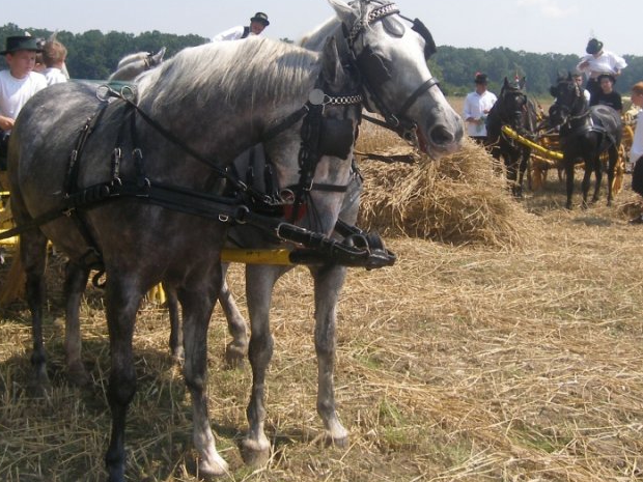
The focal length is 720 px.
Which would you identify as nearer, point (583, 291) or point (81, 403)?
point (81, 403)

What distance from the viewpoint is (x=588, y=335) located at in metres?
5.74

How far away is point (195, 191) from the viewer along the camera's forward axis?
306 cm

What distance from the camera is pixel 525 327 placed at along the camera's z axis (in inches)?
233

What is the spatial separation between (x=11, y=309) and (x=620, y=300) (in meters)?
5.23

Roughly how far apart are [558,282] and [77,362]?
4727mm

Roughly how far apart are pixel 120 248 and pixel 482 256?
594 centimetres

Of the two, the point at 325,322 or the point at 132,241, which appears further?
the point at 325,322

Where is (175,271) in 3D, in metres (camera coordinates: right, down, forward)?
(-0.65, 0.13, 3.20)

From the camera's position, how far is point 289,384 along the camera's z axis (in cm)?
463

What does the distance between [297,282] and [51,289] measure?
2.29 metres

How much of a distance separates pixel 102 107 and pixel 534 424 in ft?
9.65

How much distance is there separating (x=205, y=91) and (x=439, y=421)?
230 centimetres

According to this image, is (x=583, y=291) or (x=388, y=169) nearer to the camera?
(x=583, y=291)

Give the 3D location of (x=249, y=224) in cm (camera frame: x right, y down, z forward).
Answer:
(-33, -8, 331)

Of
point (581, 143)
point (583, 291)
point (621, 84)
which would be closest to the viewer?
point (583, 291)

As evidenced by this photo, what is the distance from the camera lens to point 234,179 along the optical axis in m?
3.11

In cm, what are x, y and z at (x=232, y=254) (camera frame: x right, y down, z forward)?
(-44, 7, 355)

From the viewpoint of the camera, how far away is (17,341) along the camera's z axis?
501 centimetres

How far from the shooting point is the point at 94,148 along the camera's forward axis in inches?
130

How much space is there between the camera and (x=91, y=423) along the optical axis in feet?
13.0

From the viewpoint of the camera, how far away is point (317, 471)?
3.63 meters

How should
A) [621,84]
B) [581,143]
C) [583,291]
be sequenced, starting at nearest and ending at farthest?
1. [583,291]
2. [581,143]
3. [621,84]
